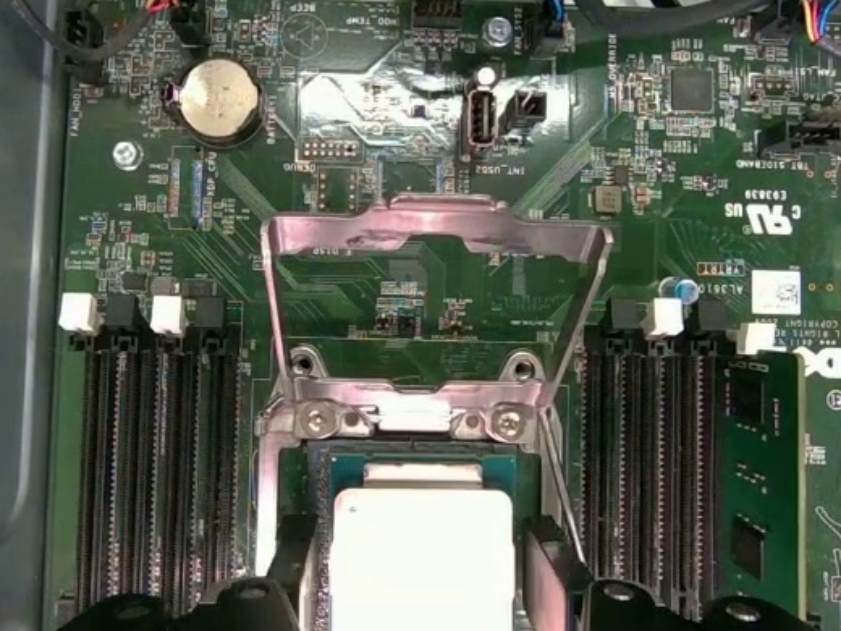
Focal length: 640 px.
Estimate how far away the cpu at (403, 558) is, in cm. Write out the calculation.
Physical span ≈ 4.2 cm
Endpoints: (329, 558), (515, 558)
Span in pixels = 515 - 329 = 186 px
Depth = focal length × physical span / span in pixels = 640 × 4.2 / 186 = 14.5 cm
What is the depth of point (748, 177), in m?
0.167
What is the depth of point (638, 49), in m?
0.169
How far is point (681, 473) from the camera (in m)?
0.159
